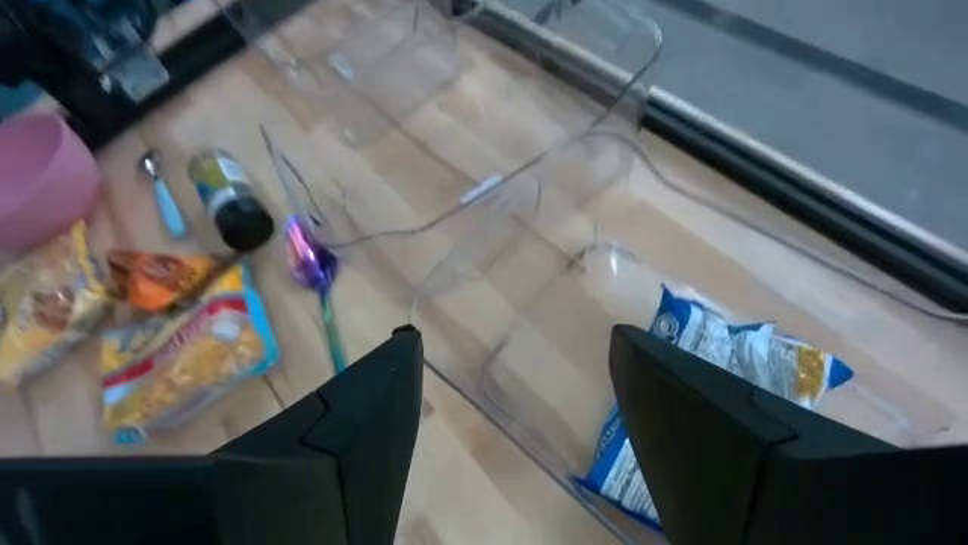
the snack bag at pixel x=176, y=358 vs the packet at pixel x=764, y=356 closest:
The packet.
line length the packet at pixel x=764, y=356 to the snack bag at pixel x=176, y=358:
37.6 cm.
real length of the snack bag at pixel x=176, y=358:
12.8 cm.
